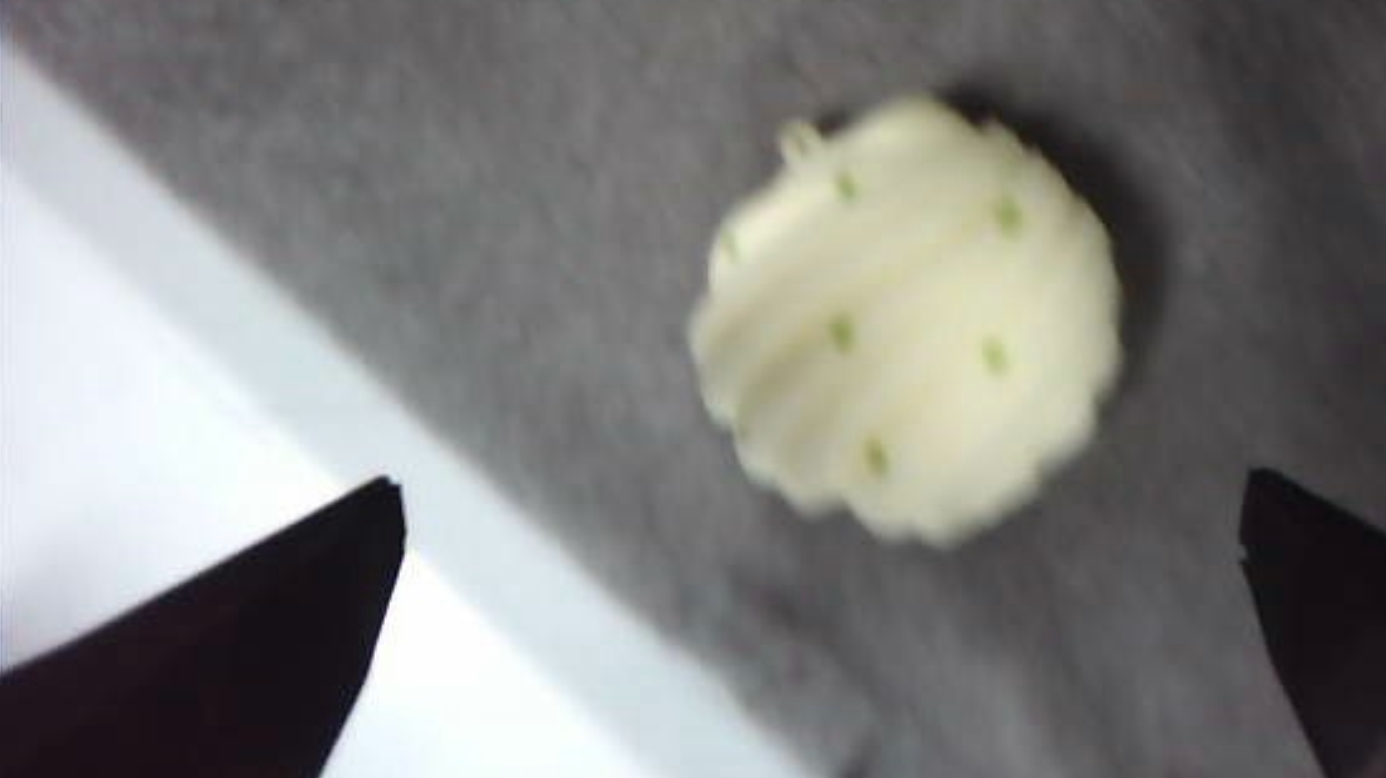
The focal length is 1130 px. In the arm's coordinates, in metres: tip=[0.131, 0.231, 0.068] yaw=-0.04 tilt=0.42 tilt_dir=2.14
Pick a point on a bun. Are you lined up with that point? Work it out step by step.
Bun: at (907, 314)
Going straight down, the gripper lands at: (871, 466)
Offset right in the picture: about 0.004 m
Offset up in the picture: about 0.019 m
Picture right, in the arm's axes = (cos(yaw), sin(yaw)) = (cos(-0.04), sin(-0.04)) = (0.999, -0.040)
Picture up, in the arm's axes = (-sin(yaw), cos(yaw)) = (0.040, 0.999)
Move = offset right * picture right + offset up * picture up = 0.004 * (0.999, -0.040) + 0.019 * (0.040, 0.999) = (0.005, 0.019) m
Goal = tip + move = (0.131, 0.231) + (0.005, 0.019) = (0.136, 0.250) m
Length of the move = sqrt(0.005^2 + 0.019^2) = 0.01965 m
Lined up (within 0.02 m)? 0.01965 < 0.02, so yes
